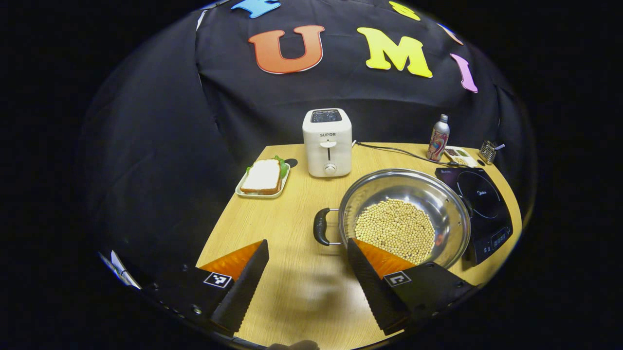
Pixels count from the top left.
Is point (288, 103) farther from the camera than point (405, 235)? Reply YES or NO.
YES
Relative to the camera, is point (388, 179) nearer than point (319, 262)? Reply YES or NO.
NO
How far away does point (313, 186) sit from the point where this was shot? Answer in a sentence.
The depth of point (313, 186) is 15.2 inches.
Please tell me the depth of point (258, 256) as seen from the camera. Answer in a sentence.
In camera coordinates, point (258, 256) has a depth of 4.4 inches.
